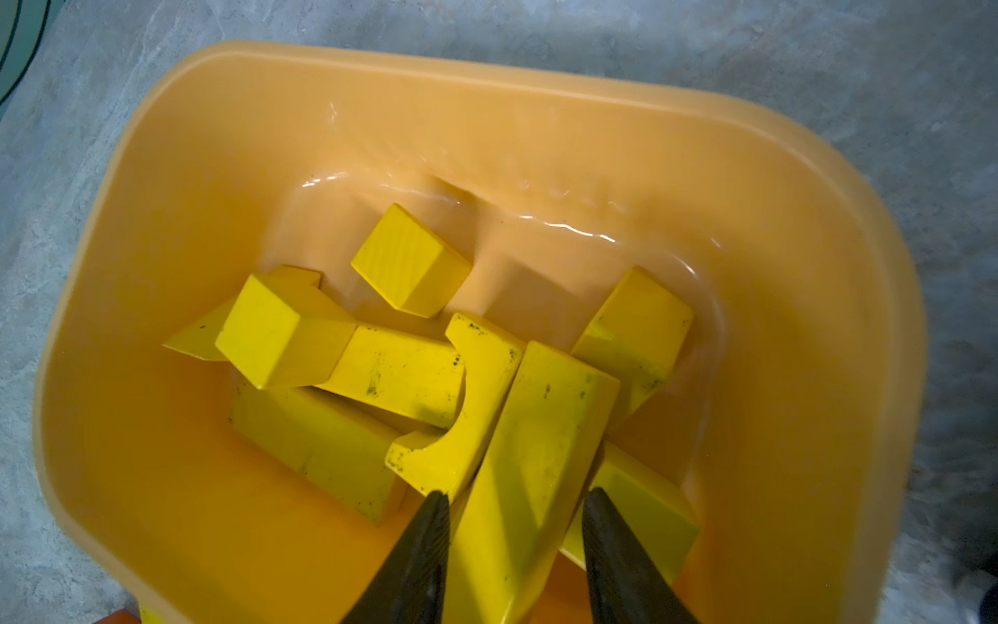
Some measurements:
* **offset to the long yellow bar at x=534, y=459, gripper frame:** right: 0.8 centimeters; up: 0.3 centimeters; forward: 1.3 centimeters
